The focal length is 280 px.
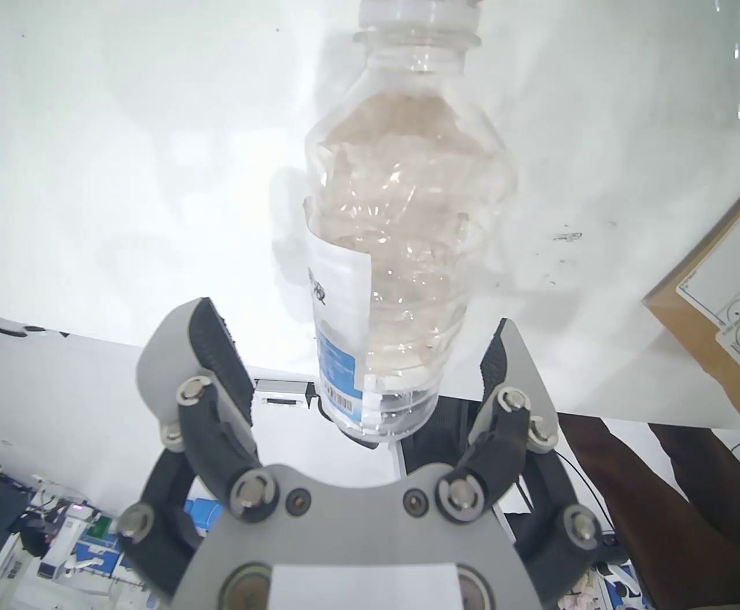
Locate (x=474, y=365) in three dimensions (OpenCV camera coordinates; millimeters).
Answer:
(81, 40, 195)

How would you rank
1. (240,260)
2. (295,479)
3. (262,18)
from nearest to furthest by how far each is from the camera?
(295,479), (262,18), (240,260)

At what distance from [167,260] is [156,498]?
0.123 m

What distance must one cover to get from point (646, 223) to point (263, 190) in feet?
0.586

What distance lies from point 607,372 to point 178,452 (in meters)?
0.263

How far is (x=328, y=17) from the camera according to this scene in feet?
0.275

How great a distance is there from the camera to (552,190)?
0.116 metres

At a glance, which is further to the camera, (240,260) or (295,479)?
(240,260)

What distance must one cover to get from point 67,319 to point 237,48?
8.99 inches

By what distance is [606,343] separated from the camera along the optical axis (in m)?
0.173

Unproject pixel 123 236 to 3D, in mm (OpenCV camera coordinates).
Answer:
(-127, -39, 142)

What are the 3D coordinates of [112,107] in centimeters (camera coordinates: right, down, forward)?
(-10.1, -8.2, 10.2)

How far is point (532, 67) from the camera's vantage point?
0.291ft

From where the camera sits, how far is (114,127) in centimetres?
10.7

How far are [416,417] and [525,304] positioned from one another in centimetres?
9.0

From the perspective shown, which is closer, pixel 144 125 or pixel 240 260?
pixel 144 125

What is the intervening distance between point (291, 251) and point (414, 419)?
0.352 feet

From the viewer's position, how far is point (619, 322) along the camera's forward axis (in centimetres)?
16.1

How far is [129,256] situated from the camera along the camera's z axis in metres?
0.151

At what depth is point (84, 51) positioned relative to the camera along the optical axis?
0.292ft

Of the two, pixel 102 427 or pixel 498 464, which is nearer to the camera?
pixel 498 464

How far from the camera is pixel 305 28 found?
0.282 ft

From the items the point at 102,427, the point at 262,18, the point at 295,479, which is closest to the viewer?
the point at 295,479
